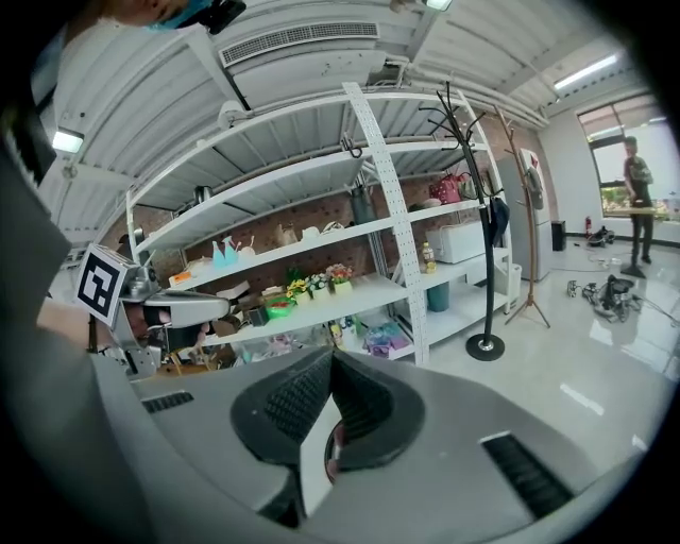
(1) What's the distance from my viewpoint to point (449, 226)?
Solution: The depth is 97.8 cm.
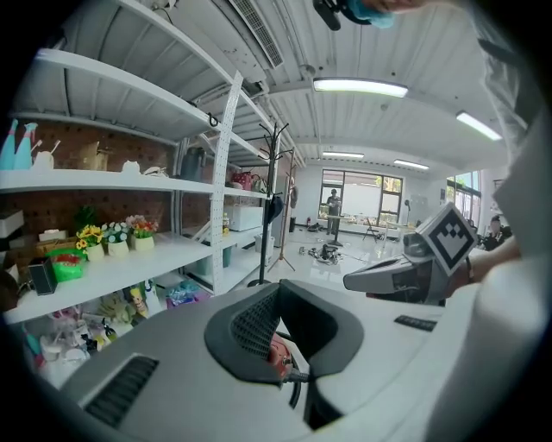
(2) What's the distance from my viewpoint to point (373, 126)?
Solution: The depth is 208.6 cm.
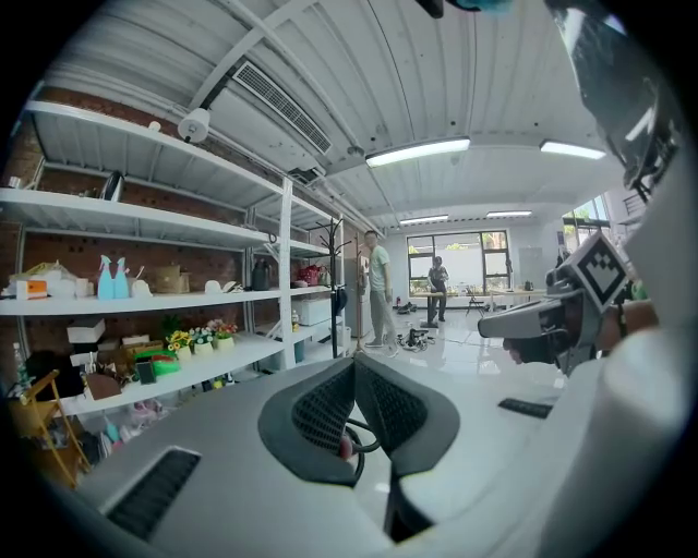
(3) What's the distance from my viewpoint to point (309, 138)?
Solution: The depth is 136.2 cm.
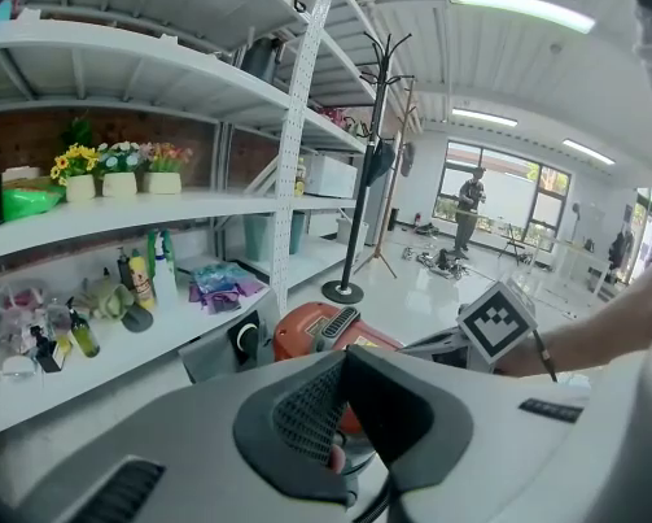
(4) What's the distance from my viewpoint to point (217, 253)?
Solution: The depth is 121.6 cm.
